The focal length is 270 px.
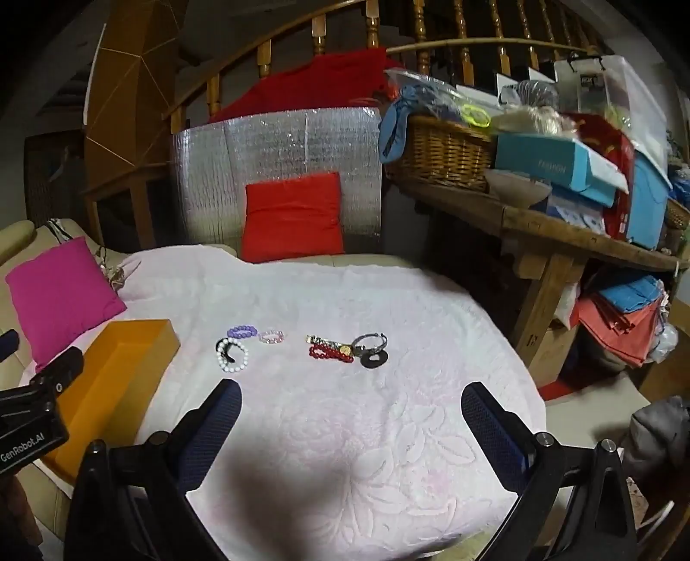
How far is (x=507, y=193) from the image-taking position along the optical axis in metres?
0.427

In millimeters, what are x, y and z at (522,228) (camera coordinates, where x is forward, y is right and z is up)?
(398, 319, 138)

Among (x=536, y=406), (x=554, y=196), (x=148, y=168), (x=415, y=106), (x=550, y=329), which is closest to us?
(x=536, y=406)

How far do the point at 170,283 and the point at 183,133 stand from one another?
78.0 cm

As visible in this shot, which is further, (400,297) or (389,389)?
(400,297)

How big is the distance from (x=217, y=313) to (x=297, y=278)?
9.65 inches

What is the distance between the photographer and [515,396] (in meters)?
0.355

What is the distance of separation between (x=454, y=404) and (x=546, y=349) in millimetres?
617

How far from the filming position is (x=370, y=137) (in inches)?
38.53

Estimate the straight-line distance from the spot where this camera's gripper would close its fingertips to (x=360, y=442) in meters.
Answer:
0.222

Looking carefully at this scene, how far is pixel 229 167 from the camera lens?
100.6cm

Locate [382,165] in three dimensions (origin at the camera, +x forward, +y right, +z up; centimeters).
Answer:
(104.0, 14.6, 60.3)

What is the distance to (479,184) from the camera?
681 mm

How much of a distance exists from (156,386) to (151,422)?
0.075 metres

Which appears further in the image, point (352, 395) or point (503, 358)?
point (503, 358)

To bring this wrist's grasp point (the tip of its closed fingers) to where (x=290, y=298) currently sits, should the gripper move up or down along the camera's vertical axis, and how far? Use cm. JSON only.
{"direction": "up", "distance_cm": 5.0}

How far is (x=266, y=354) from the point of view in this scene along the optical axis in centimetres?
43.8

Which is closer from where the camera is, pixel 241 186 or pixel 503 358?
pixel 503 358

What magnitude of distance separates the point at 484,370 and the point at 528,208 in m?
0.334

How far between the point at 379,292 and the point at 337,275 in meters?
0.147

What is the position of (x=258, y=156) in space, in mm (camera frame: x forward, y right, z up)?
(997, -400, 653)

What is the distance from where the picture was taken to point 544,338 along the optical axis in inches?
26.40

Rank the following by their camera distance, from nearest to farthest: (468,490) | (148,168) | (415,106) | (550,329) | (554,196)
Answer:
(468,490), (554,196), (415,106), (550,329), (148,168)

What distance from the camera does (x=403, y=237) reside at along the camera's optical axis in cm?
123.4

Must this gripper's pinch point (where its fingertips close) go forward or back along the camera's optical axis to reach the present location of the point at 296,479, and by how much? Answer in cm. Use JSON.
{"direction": "forward", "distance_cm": 13.1}

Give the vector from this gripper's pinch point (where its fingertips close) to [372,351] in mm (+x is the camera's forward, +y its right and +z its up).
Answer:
(327, 40, -45)

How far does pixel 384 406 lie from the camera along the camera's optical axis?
1.154 feet
